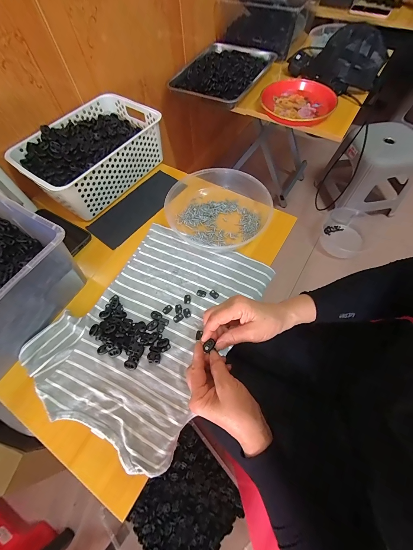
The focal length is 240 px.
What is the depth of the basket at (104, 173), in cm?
58.5
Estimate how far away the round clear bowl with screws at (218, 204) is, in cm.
53.6
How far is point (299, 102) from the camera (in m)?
0.715
